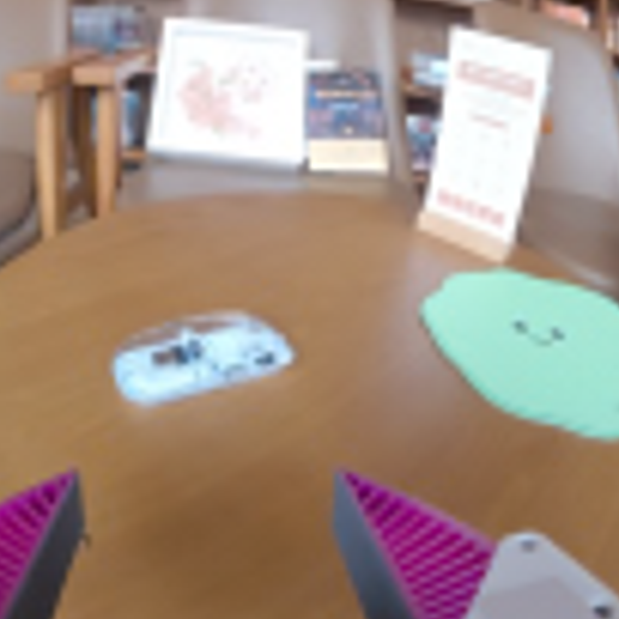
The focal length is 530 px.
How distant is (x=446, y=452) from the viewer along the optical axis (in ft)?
1.005

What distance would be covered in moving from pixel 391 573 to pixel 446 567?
12 mm

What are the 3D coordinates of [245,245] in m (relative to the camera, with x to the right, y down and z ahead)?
(-0.058, -0.059, 0.487)

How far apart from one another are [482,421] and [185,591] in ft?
0.697

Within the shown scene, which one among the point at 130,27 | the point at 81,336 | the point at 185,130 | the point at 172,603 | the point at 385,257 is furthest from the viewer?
the point at 130,27

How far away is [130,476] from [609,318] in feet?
1.451

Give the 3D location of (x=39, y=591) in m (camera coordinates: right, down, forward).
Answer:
(-0.057, 0.065, 0.096)

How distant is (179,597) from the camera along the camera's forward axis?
0.679ft

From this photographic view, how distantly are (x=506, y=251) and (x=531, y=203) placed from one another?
0.551 metres

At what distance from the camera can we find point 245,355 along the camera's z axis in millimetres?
338

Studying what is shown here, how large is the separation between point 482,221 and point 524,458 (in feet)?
0.973

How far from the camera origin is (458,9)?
1969mm

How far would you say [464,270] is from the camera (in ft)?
1.649

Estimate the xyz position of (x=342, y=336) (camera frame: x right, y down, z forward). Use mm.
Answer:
(25, 20, 389)

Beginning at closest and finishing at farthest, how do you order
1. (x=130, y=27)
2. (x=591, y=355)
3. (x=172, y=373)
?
(x=172, y=373) < (x=591, y=355) < (x=130, y=27)

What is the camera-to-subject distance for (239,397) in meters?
0.322

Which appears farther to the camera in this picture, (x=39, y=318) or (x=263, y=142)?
(x=263, y=142)

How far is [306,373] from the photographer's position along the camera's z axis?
35.0cm

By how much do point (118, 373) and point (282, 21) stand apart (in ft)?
3.078

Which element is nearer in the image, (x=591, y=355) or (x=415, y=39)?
(x=591, y=355)

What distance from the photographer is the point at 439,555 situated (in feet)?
0.359

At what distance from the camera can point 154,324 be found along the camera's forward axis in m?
0.370

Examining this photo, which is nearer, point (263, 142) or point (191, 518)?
point (191, 518)
